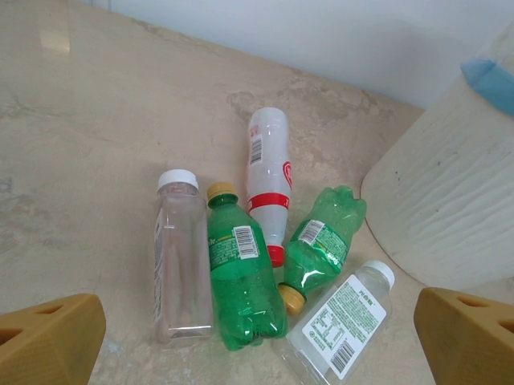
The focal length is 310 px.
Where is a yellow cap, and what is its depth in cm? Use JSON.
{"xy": [293, 300], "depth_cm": 30.1}
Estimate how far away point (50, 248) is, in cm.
27.5
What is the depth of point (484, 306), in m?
0.08
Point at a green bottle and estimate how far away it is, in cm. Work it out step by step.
Location: (316, 250)
Edges: (292, 235), (343, 264)
Span in pixels = sqrt((343 - 292)**2 + (264 - 235)**2) = 59 px
True span ~ 6.0 cm
Depth = focal length * true span / span in pixels = 310 * 6.0 / 59 = 31.5 cm
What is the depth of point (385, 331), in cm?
35.9
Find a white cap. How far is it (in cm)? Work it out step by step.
Location: (173, 176)
Edges: (159, 180), (195, 178)
Span in pixels = sqrt((195 - 159)**2 + (180 - 178)**2) = 36 px
True span ~ 3.5 cm
Depth = focal length * true span / span in pixels = 310 * 3.5 / 36 = 30.1 cm
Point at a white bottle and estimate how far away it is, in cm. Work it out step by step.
Location: (268, 184)
Edges: (246, 187), (291, 187)
Span in pixels = 291 - 246 = 45 px
True span ~ 5.2 cm
Depth = focal length * true span / span in pixels = 310 * 5.2 / 45 = 35.8 cm
